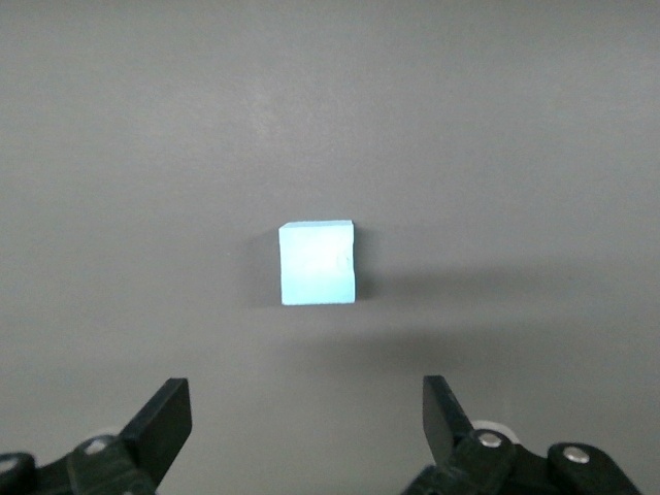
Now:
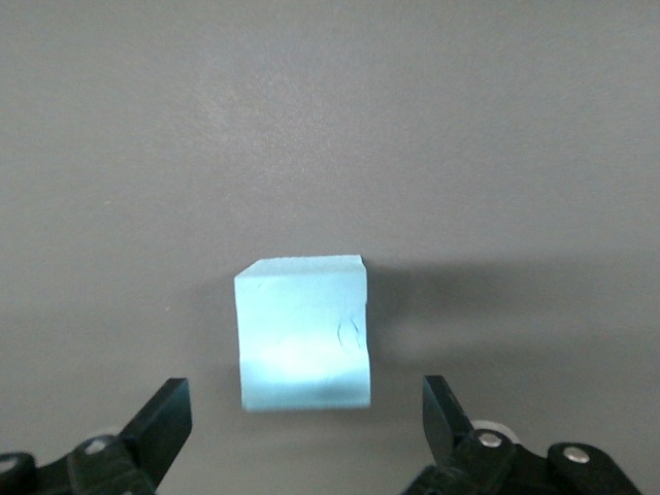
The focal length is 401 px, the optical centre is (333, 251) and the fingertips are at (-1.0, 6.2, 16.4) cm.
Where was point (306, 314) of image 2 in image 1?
[320, 250]
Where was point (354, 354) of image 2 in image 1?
[345, 272]
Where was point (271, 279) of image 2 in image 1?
[300, 230]
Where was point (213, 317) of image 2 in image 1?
[258, 259]
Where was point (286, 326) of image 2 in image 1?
[309, 255]
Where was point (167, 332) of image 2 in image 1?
[228, 269]
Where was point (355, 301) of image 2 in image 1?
[347, 242]
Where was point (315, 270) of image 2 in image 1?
[324, 225]
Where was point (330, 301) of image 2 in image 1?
[333, 242]
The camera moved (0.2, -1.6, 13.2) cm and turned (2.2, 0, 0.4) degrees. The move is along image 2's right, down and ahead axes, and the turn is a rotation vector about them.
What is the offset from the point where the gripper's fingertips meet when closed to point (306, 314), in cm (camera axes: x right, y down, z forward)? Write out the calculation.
Match in image 1: (320, 250)
Lens distortion: small
With the camera's turn undone = (320, 250) rotated by (-2.2, 0, -0.4) degrees = (320, 265)
Disparity in y = 265 - 314 = -49 px
Pixels from centre = 265 - 251 = 14 px
Depth = (focal length * move down - pixels from centre * move ahead) / disparity = (401 * (-1.6) - 14 * 13.2) / (-49) = (-641.6 - 184.8) / (-49) = -826.4 / (-49) = 16.9 cm
Right of the camera = (x - centre x) * depth / focal length = (306 - 333) * 16.9 / 401 = -1.1 cm
Down from the camera = (y - centre y) * depth / focal length = (314 - 251) * 16.9 / 401 = 2.7 cm
From the fingertips = (right, down, depth) - fingertips = (-1.1, 2.7, 16.9) - (-1.0, 6.2, 16.4) = (-0.1, -3.5, 0.5) cm
Between the fingers? no
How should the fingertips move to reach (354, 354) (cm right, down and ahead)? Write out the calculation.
Match in image 1: (345, 272)
Lens distortion: small
With the camera's turn undone = (345, 272) rotated by (-2.2, 0, -0.4) degrees = (345, 287)
Disparity in y = 287 - 354 = -67 px
Pixels from centre = 287 - 251 = 36 px
Depth = (focal length * move down - pixels from centre * move ahead) / disparity = (401 * (-1.6) - 36 * 13.2) / (-67) = (-641.6 - 475.2) / (-67) = -1116.8 / (-67) = 16.7 cm
Right of the camera = (x - centre x) * depth / focal length = (354 - 333) * 16.7 / 401 = 0.9 cm
Down from the camera = (y - centre y) * depth / focal length = (354 - 251) * 16.7 / 401 = 4.3 cm
From the fingertips = (right, down, depth) - fingertips = (0.9, 4.3, 16.7) - (-1.0, 6.2, 16.4) = (1.9, -1.9, 0.3) cm
Between the fingers? no
